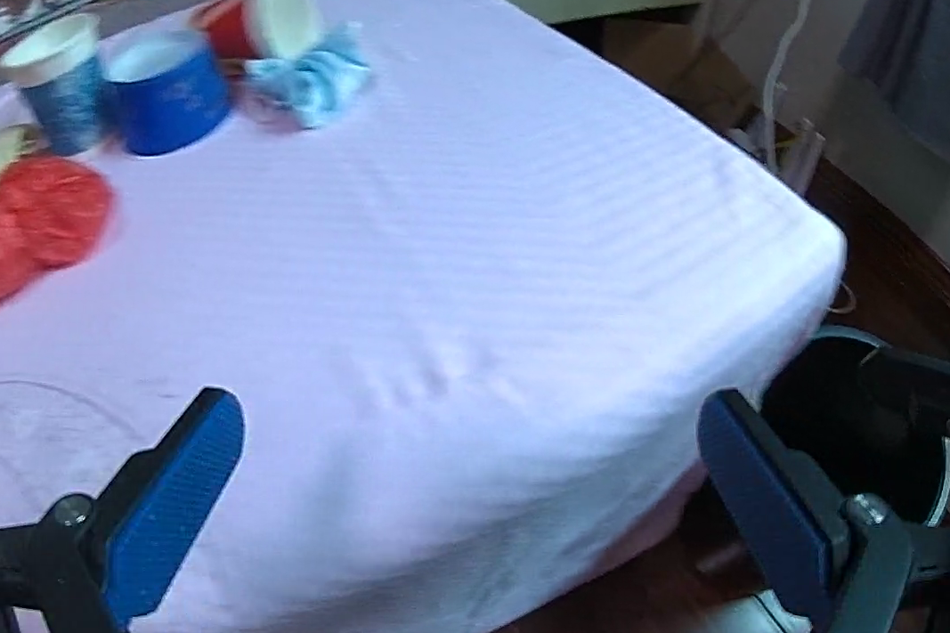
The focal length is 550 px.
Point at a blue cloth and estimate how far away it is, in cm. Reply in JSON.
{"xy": [315, 86], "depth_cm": 29.8}
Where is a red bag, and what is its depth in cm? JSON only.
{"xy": [44, 215], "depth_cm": 21.5}
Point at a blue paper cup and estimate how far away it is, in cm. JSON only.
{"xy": [53, 66], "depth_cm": 24.0}
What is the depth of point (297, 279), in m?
0.22
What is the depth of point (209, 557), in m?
0.14
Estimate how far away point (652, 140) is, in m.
0.29
